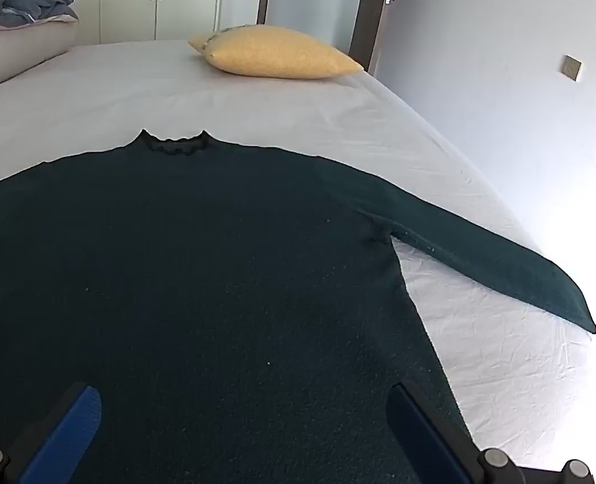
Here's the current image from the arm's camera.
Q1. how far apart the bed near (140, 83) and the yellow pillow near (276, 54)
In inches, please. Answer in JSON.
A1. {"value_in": 15.8}

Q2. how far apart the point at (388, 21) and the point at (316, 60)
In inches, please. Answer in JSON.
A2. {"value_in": 104.4}

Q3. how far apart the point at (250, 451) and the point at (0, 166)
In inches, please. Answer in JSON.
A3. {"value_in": 24.7}

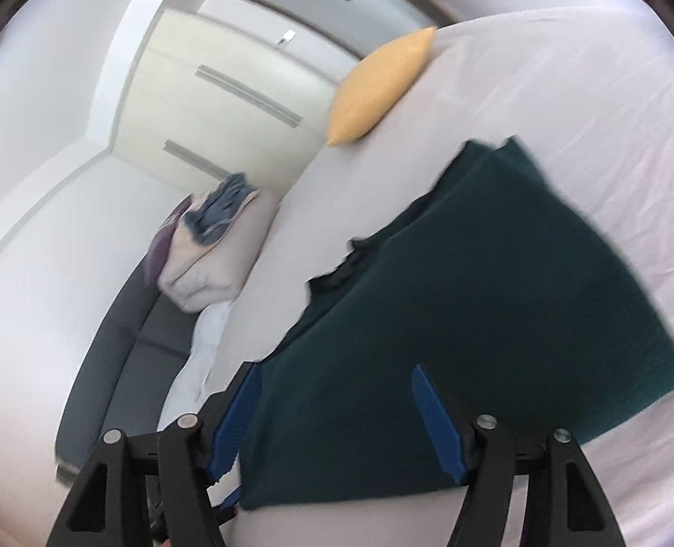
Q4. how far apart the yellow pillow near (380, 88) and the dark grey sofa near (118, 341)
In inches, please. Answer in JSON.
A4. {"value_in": 68.9}

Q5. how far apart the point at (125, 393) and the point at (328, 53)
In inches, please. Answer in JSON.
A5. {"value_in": 128.2}

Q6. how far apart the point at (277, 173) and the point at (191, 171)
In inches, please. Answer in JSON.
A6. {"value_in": 35.2}

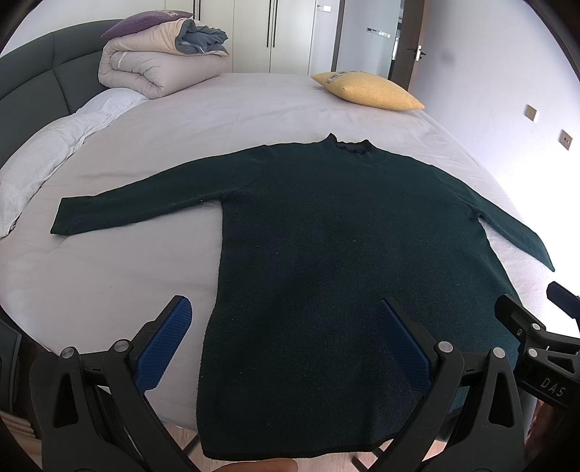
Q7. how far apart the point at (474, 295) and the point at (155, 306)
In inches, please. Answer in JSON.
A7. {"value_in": 17.0}

